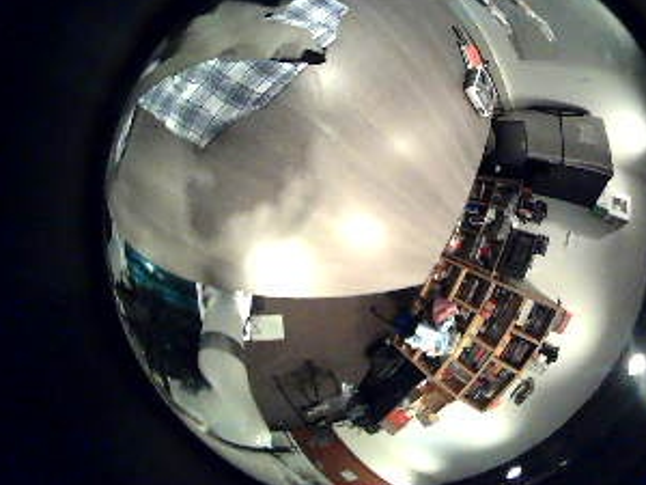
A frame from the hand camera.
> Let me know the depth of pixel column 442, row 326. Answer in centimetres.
100.5 centimetres from the camera.
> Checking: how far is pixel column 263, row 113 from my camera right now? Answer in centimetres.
About 20.7 centimetres.
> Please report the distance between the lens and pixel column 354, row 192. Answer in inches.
Maybe 11.6 inches.
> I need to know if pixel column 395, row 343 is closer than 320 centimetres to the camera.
Yep.
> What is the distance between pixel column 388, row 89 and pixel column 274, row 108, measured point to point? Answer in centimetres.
Somewhere around 22.5 centimetres.
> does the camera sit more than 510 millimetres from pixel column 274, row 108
Nope.
